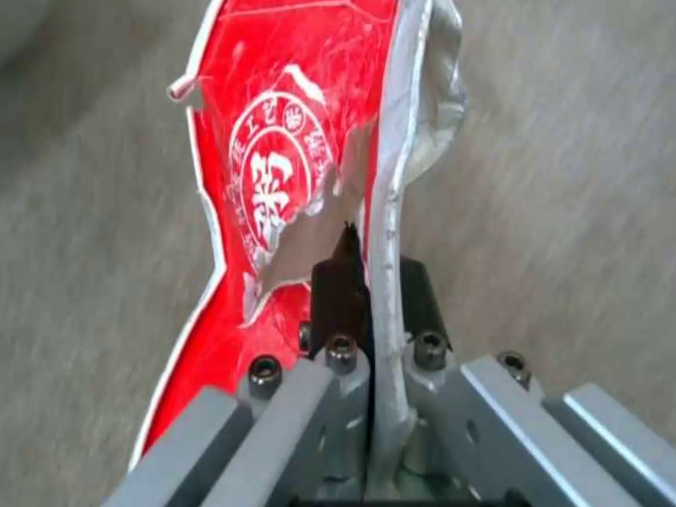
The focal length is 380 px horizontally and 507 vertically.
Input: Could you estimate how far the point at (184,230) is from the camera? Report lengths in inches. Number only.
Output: 9.4
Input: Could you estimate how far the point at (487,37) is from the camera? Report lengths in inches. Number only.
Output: 11.6
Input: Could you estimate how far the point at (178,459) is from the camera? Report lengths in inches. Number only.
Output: 2.5
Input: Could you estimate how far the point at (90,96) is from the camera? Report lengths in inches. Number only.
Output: 11.4
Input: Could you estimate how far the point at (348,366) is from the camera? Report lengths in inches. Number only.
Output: 3.6
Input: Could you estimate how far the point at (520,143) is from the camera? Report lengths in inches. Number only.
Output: 10.0
